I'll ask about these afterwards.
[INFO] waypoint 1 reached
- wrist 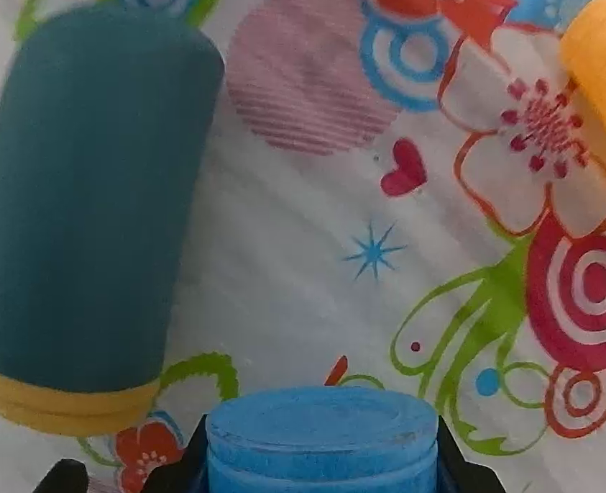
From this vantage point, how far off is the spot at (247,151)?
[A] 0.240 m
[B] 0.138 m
[B] 0.138 m
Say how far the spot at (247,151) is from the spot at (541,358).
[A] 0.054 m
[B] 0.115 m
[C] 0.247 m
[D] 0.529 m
[B] 0.115 m
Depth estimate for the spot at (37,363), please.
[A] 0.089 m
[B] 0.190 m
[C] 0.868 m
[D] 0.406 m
[A] 0.089 m
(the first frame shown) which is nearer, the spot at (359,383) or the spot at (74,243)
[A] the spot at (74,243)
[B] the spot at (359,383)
[A] the spot at (74,243)
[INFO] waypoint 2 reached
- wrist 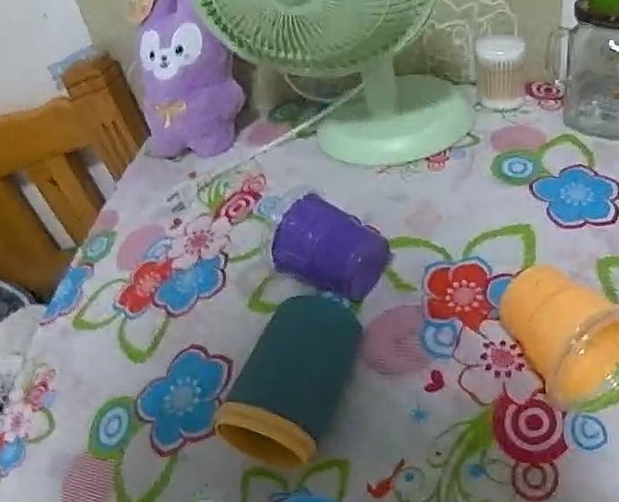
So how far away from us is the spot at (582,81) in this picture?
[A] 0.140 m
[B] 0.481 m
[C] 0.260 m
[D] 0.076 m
[B] 0.481 m
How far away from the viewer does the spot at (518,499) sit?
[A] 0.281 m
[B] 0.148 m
[A] 0.281 m
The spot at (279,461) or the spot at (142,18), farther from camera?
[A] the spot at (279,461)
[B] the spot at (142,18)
[B] the spot at (142,18)
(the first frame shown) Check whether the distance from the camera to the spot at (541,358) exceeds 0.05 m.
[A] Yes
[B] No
[A] Yes
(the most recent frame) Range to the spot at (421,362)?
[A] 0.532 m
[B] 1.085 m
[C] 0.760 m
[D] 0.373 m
[D] 0.373 m
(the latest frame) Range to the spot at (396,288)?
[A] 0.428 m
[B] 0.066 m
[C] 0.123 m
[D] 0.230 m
[A] 0.428 m
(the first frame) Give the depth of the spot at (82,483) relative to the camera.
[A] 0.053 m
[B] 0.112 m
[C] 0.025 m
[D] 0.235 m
[B] 0.112 m
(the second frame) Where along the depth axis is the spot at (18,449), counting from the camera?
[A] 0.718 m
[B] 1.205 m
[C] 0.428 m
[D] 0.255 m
[C] 0.428 m
